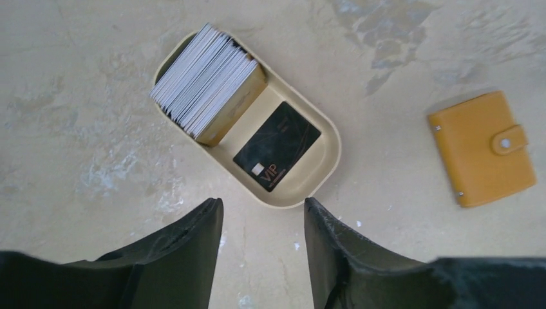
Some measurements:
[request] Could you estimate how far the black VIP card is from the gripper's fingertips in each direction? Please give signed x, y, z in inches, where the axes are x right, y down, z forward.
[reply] (0.7, -1.8, 5.8)
